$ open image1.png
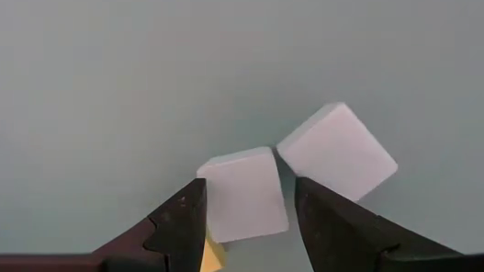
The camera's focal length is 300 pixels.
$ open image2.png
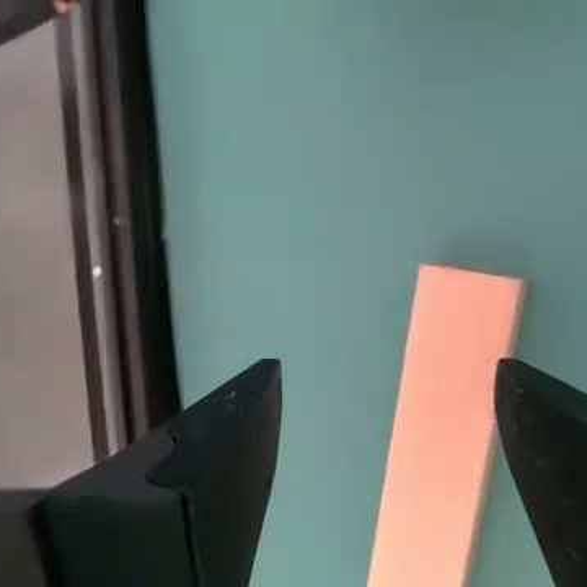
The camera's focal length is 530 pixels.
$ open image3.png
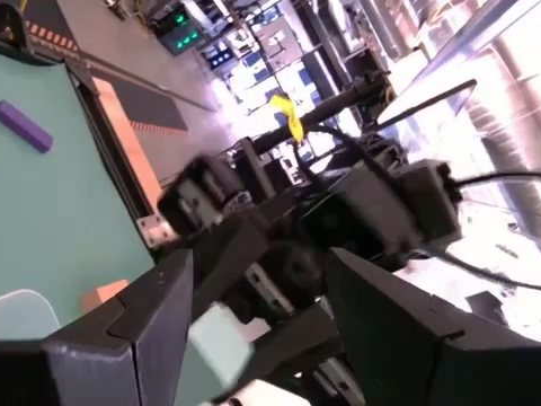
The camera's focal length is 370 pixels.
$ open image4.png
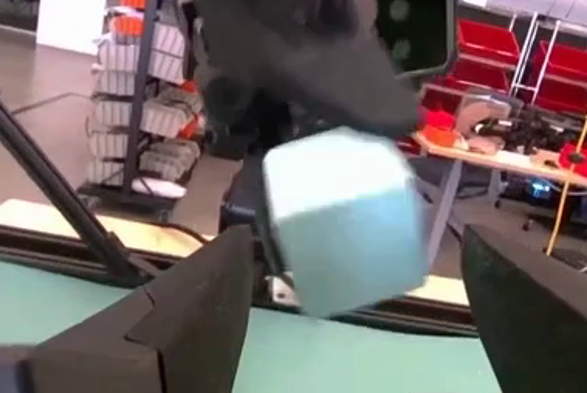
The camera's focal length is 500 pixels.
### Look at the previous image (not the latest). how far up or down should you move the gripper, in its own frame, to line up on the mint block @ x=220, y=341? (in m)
Target offset 0.06 m down.

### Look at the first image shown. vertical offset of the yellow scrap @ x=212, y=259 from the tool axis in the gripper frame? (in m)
The yellow scrap @ x=212, y=259 is 0.04 m down.

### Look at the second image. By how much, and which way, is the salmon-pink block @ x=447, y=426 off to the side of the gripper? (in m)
For the salmon-pink block @ x=447, y=426: 0.02 m right.

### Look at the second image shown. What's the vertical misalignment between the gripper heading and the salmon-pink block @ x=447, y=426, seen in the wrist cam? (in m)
Shift 0.03 m down to line up.

